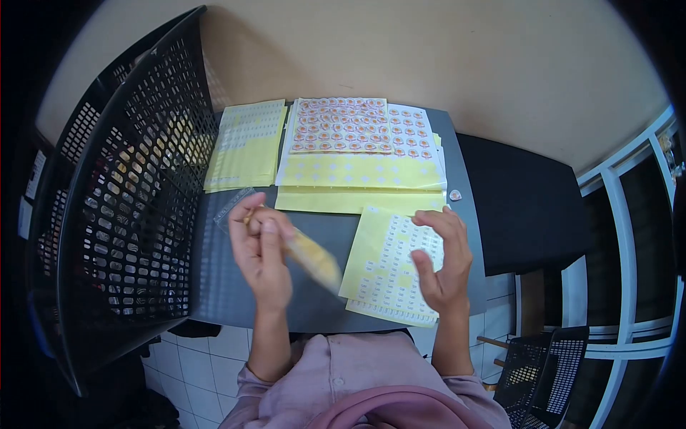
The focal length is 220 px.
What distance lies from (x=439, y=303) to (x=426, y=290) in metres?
0.026

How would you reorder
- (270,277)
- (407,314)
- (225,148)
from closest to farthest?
(270,277), (407,314), (225,148)

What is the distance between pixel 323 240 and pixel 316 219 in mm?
40

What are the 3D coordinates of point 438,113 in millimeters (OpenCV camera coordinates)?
(220, -297, 496)

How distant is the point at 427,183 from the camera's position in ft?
1.327

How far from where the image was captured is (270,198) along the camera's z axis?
15.34 inches

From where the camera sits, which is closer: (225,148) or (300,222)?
(300,222)

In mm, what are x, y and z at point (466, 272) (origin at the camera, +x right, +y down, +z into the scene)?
(113, 48, 200)

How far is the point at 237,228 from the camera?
175 millimetres

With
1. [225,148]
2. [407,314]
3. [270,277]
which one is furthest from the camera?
[225,148]

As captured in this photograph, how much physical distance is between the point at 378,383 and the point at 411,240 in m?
0.255

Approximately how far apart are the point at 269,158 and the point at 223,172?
10.7cm

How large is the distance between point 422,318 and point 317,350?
0.194 metres

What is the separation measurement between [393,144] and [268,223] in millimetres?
347

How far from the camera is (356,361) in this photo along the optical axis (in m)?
0.247

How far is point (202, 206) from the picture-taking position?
372 millimetres

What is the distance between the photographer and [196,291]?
0.328 metres

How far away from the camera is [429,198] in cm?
41.4

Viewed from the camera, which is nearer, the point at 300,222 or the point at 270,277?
the point at 270,277

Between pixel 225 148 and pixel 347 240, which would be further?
pixel 225 148

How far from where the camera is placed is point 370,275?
36.9 centimetres

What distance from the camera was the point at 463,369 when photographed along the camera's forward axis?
257 millimetres

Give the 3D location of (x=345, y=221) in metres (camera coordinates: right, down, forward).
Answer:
(-0.017, -0.008, 0.379)
